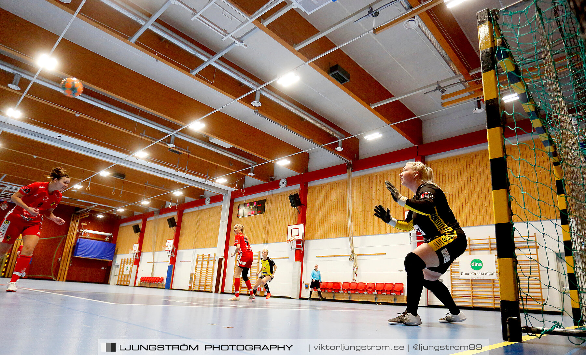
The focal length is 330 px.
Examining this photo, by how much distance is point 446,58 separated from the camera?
9.12 meters

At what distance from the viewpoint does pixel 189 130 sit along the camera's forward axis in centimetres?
1430

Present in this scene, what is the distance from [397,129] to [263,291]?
1057 centimetres

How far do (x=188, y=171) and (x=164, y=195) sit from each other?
278 inches

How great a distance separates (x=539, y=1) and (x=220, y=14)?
7.77 meters

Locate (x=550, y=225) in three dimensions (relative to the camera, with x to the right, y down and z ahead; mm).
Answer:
(7743, 1452, 10000)

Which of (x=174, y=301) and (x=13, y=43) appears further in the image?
(x=13, y=43)

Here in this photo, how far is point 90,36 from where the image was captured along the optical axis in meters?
9.47

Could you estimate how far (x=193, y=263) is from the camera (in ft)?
71.6

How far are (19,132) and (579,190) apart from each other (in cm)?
1770

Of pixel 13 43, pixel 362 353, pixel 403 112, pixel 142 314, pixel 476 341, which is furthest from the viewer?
pixel 403 112

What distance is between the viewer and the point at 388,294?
42.1ft

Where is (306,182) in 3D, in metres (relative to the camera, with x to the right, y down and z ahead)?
(0.70, 0.25, 16.83)

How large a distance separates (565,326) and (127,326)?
17.4 ft

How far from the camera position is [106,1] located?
7.37 metres

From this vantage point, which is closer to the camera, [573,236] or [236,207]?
[573,236]

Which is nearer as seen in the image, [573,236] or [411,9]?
[573,236]

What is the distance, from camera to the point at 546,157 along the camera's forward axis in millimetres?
10031

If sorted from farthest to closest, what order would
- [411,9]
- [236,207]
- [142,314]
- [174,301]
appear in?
[236,207], [411,9], [174,301], [142,314]

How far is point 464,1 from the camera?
6.70 meters

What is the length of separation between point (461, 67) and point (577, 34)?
24.0ft

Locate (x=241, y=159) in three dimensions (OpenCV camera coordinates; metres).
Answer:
(-2.57, -0.90, 16.61)

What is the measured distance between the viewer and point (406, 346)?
6.24 feet
